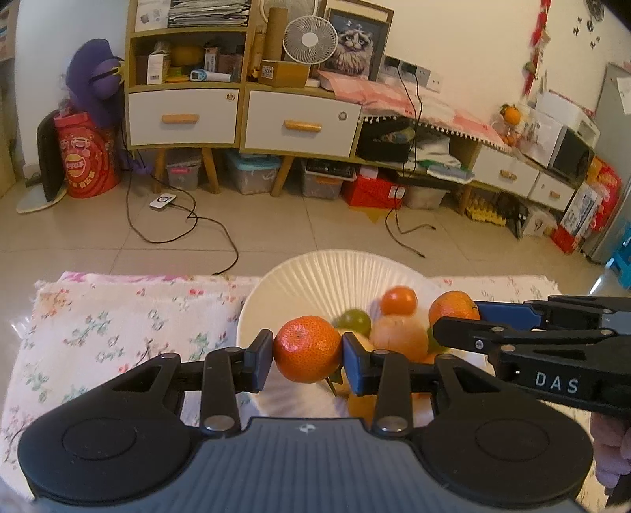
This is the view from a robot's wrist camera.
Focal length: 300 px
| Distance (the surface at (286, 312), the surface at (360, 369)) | 14.4 centimeters |
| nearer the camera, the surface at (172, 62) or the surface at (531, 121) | The surface at (172, 62) |
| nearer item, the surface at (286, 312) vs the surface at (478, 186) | The surface at (286, 312) |
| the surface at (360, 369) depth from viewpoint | 10.1 centimeters |
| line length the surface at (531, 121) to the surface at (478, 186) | 60.3 centimeters |
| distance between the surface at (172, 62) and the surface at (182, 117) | 23.9 centimeters |
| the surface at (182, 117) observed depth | 76.3 centimeters |
